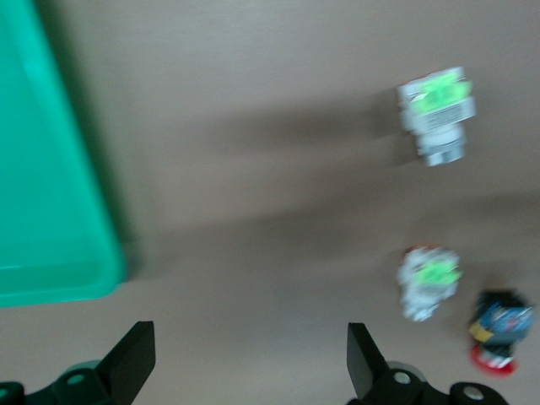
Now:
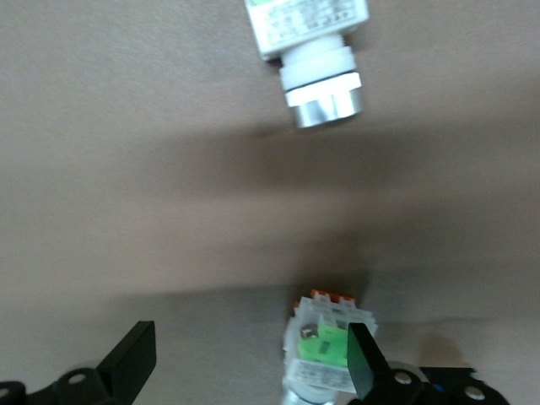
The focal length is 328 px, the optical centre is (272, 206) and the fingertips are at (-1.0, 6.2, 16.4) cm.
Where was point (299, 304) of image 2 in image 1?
[410, 255]
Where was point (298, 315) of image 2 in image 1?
[410, 261]
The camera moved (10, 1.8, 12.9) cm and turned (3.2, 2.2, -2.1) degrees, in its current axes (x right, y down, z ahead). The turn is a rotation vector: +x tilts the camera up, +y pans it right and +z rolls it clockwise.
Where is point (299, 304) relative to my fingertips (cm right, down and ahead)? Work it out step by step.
In image 1: (410, 255)
Lens distortion: small
Without the rotation = (410, 255) rotated by (-3.2, -2.2, 2.1) degrees = (395, 278)
Disparity in x = 395 − 299 = 96 px
Pixels from centre = 395 − 272 = 123 px
Depth = (focal length × move right − pixels from centre × move ahead) ÷ disparity = (328 × 10 − 123 × 12.9) ÷ 96 = (3280 − 1586.7) ÷ 96 = 1693.3 ÷ 96 = 17.6 cm
Right of the camera = (x − centre x) × depth ÷ focal length = (299 − 272) × 17.6 ÷ 328 = 1.4 cm
Down from the camera = (y − centre y) × depth ÷ focal length = (304 − 206) × 17.6 ÷ 328 = 5.3 cm
From the fingertips = (right, down, depth) − fingertips = (1.4, 5.3, 17.6) − (-1.0, 6.2, 16.4) = (2.4, -0.9, 1.2) cm
Is that point where the fingertips would close? maybe
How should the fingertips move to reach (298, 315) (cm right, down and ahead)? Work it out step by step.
In image 1: (410, 261)
Lens distortion: small
Without the rotation = (410, 261) rotated by (-3.2, -2.2, 2.1) degrees = (394, 284)
Disparity in x = 394 − 298 = 96 px
Pixels from centre = 394 − 272 = 122 px
Depth = (focal length × move right − pixels from centre × move ahead) ÷ disparity = (328 × 10 − 122 × 12.9) ÷ 96 = (3280 − 1573.8) ÷ 96 = 1706.2 ÷ 96 = 17.8 cm
Right of the camera = (x − centre x) × depth ÷ focal length = (298 − 272) × 17.8 ÷ 328 = 1.4 cm
Down from the camera = (y − centre y) × depth ÷ focal length = (315 − 206) × 17.8 ÷ 328 = 5.9 cm
From the fingertips = (right, down, depth) − fingertips = (1.4, 5.9, 17.8) − (-1.0, 6.2, 16.4) = (2.4, -0.3, 1.4) cm
Is that point where the fingertips would close? maybe
